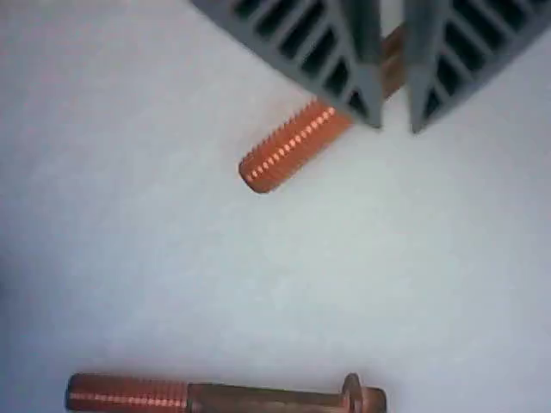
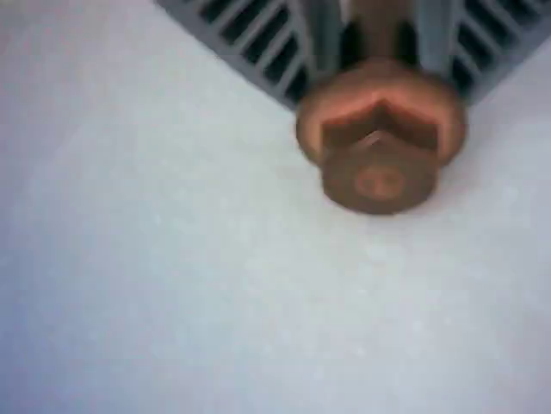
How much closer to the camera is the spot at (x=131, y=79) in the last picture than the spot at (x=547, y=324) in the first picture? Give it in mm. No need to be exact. 50 mm
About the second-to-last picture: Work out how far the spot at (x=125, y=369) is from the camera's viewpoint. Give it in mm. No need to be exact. 179 mm
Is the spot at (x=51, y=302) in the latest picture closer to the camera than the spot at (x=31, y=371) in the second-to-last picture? yes
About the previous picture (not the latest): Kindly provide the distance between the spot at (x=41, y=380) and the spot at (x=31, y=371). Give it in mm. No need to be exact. 7 mm
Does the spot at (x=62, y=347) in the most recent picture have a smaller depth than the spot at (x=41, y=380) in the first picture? yes
